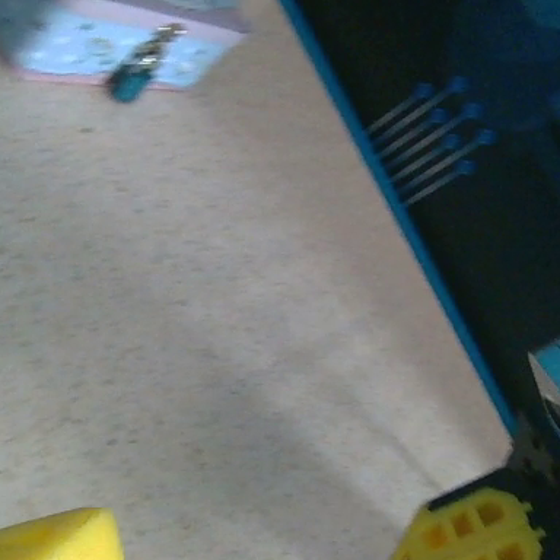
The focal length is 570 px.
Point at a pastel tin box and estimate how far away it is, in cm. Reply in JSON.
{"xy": [70, 32], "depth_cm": 32.6}
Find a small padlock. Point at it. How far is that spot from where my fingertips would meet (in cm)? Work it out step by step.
Where the fingertips would meet: pixel (346, 540), depth: about 9.3 cm
Small padlock: pixel (129, 80), depth: about 38.8 cm
Ahead = object depth - fingertip depth = 38.8 - 9.3 = 29.5 cm
Right of the fingertips: about -14.5 cm
Down from the fingertips: about -20.7 cm
Total distance = sqrt(ahead^2 + right^2 + down^2) = sqrt(29.5^2 + (-14.5)^2 + (-20.7)^2) = 38.8 cm
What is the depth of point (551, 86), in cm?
64.9
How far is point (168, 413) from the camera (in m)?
0.328
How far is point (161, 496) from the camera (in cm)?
30.2
